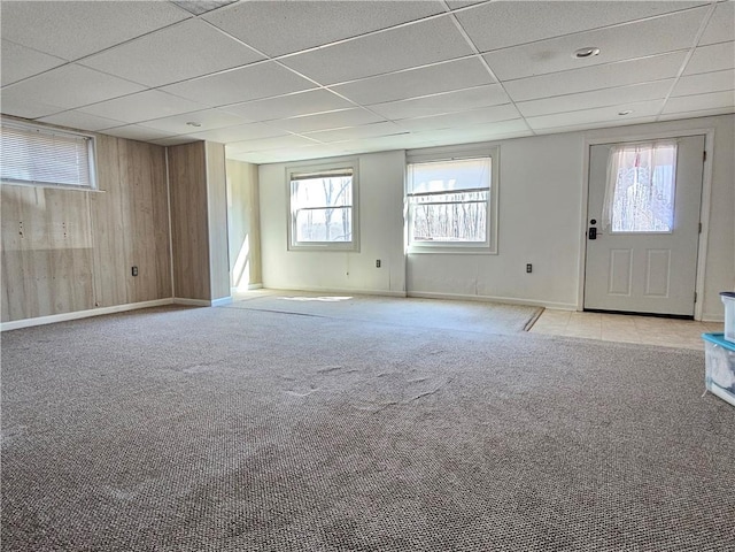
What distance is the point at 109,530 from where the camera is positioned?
133 centimetres

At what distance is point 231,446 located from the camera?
1.86 m

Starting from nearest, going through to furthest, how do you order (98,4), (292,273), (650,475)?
1. (650,475)
2. (98,4)
3. (292,273)

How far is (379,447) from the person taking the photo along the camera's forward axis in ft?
6.04

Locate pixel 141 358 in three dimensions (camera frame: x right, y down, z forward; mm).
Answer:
(-1752, 637, 3213)

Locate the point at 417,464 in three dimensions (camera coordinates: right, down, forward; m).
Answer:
(0.21, 0.78, 1.71)

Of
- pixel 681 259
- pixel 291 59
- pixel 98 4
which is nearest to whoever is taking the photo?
pixel 98 4

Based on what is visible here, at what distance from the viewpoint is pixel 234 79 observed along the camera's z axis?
125 inches

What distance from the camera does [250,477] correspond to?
1611 millimetres

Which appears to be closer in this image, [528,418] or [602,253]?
[528,418]

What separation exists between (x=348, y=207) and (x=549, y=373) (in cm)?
444

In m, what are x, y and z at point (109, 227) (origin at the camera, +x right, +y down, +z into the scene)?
(-3.20, -0.61, 5.14)

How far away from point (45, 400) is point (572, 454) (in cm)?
281

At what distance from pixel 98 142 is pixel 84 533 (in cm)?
493

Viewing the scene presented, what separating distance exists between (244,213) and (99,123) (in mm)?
2735

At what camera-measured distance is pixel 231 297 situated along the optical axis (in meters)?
6.07

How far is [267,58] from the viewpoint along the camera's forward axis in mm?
2773

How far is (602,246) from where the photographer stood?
495 cm

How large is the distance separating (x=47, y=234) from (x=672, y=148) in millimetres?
6882

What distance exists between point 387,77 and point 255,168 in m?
4.59

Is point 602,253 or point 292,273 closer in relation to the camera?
point 602,253

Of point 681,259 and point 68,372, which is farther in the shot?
point 681,259

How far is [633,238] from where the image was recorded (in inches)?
188
